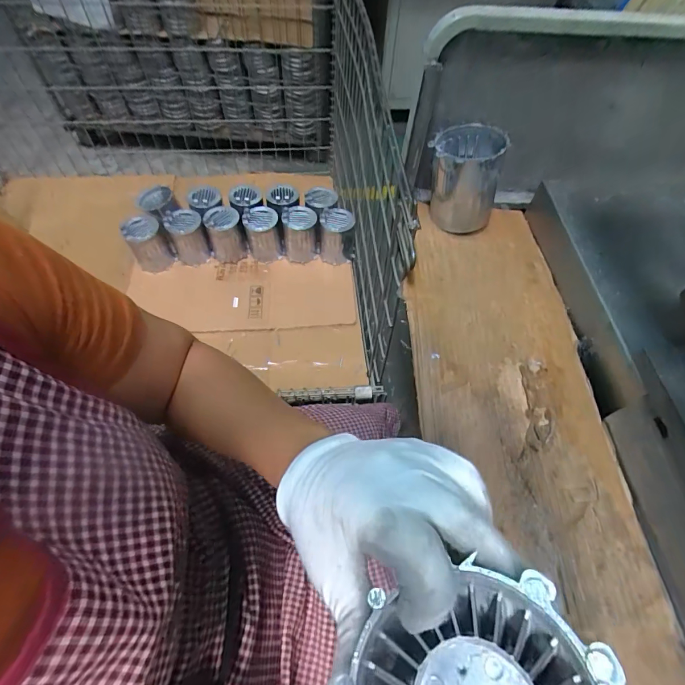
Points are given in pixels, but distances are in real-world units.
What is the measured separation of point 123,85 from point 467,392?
1803mm

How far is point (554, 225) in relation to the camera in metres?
0.57

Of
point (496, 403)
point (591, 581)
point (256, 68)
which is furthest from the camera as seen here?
point (256, 68)

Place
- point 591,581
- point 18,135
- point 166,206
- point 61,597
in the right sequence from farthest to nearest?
point 18,135 > point 166,206 > point 591,581 > point 61,597

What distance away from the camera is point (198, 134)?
1.66 m

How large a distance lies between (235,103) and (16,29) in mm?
792

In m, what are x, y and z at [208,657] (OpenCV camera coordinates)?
(-0.114, 0.269, 0.331)

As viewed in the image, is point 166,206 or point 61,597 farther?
point 166,206

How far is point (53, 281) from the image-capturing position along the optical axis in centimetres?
23.5

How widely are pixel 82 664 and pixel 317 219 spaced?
0.93 m

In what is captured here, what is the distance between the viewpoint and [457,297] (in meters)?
0.50

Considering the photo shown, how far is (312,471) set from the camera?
0.23 meters

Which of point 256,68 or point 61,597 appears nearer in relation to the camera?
point 61,597

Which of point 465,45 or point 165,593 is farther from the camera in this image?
point 465,45

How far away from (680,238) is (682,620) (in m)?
0.43

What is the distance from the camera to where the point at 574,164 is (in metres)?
0.66

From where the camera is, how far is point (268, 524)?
1.507 ft

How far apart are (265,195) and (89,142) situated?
3.917 feet

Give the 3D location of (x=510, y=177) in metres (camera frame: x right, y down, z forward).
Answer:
(0.309, -0.304, 0.719)

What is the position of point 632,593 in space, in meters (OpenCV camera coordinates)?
(0.255, 0.220, 0.341)

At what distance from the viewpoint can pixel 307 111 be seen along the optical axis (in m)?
1.48

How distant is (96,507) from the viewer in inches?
8.51

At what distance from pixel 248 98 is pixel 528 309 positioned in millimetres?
1531
